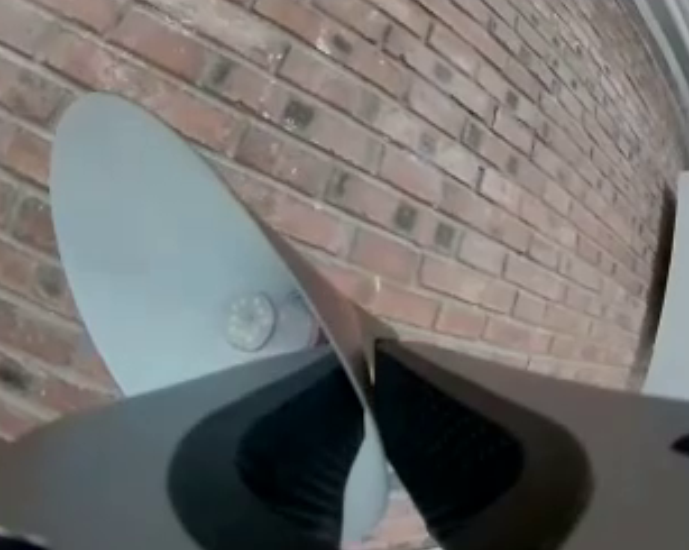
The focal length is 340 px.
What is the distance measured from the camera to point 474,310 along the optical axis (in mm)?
562

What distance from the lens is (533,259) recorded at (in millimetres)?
615

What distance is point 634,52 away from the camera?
77.7 cm

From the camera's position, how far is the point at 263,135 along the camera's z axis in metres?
0.362

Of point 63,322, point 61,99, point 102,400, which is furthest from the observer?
point 102,400

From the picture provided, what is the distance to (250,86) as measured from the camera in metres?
0.342

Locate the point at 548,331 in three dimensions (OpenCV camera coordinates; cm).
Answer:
(43.4, 13.9, 68.2)

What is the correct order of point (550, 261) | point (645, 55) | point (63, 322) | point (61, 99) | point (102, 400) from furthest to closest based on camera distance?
1. point (645, 55)
2. point (550, 261)
3. point (102, 400)
4. point (63, 322)
5. point (61, 99)

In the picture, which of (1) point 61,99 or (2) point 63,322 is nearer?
(1) point 61,99

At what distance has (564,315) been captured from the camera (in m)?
0.705

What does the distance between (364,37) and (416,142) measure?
0.169 metres

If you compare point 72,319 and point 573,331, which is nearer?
point 72,319

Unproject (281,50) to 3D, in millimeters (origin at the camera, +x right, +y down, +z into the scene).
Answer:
(-81, -266, 346)

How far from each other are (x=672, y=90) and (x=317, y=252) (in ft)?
5.954

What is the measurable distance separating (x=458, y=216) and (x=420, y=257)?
0.312ft

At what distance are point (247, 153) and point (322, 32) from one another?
0.623 ft

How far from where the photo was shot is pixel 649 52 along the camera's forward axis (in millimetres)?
860

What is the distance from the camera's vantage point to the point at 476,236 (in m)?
0.536

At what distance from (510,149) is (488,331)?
330 millimetres

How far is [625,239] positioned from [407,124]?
83.3 cm

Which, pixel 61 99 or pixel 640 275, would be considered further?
pixel 640 275

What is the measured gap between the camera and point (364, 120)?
0.411m

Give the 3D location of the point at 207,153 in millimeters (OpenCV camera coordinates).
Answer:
(-153, -127, 342)
